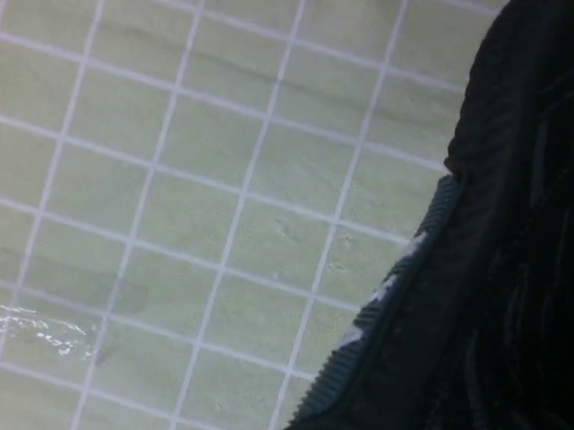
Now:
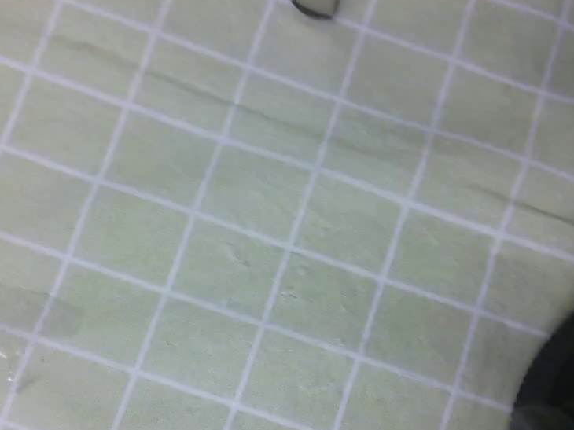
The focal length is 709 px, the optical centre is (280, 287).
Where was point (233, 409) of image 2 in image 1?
[287, 374]
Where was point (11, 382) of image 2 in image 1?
[90, 355]
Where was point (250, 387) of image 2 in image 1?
[302, 354]
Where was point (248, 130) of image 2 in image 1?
[292, 107]
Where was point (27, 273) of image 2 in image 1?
[95, 257]
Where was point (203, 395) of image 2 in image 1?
[260, 362]
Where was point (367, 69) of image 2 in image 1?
[410, 34]
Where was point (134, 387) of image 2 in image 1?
[198, 356]
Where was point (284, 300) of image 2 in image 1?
[332, 272]
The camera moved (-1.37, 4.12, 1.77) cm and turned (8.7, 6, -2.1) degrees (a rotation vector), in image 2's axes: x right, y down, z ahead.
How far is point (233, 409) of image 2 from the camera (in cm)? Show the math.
Same point in image 1: (287, 374)
Lens distortion: small
With the camera's turn undone = (287, 374) rotated by (-8.7, -6, 2.1) degrees = (206, 486)
Disparity in y = 486 − 409 = 77 px
Pixels from centre = 486 − 287 = 199 px
Depth = (focal length × move down − pixels from centre × move ahead) / disparity = (709 × 4.12 − 199 × 1.77) / 77 = (2921.08 − 352.23) / 77 = 2568.85 / 77 = 33.4 cm
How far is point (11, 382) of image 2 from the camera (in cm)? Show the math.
Same point in image 1: (90, 355)
Lens distortion: small
With the camera's turn undone = (90, 355) rotated by (-8.7, -6, 2.1) degrees = (-3, 462)
Disparity in y = 462 − 382 = 80 px
Pixels from centre = 462 − 287 = 175 px
Depth = (focal length × move down − pixels from centre × move ahead) / disparity = (709 × 4.12 − 175 × 1.77) / 80 = (2921.08 − 309.75) / 80 = 2611.33 / 80 = 32.6 cm
